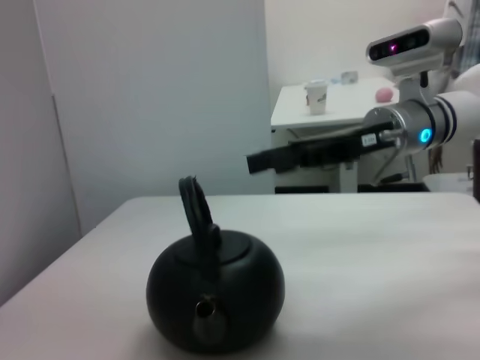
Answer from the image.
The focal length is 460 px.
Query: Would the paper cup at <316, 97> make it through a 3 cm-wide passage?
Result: no
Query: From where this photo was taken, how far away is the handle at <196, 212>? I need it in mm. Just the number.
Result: 420
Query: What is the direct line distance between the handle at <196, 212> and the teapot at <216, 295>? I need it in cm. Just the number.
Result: 8
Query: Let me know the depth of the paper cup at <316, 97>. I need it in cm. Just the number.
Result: 177
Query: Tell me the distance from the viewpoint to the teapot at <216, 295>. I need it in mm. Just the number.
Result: 391
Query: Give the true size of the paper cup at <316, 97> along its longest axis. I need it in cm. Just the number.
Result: 13
